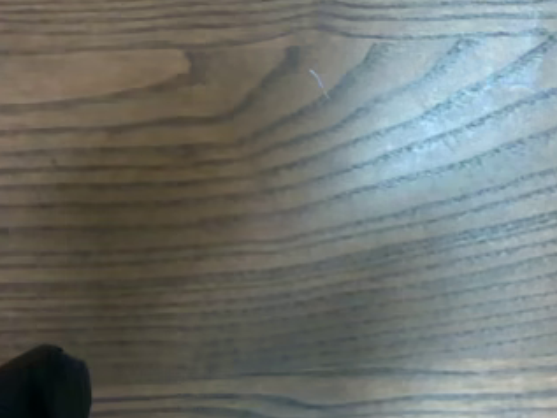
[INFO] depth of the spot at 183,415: 22.5 centimeters
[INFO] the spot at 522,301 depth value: 20.6 centimeters
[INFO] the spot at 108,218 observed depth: 21.8 centimeters
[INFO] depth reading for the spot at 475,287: 20.7 centimeters
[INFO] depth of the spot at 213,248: 21.5 centimeters
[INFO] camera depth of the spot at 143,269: 21.9 centimeters
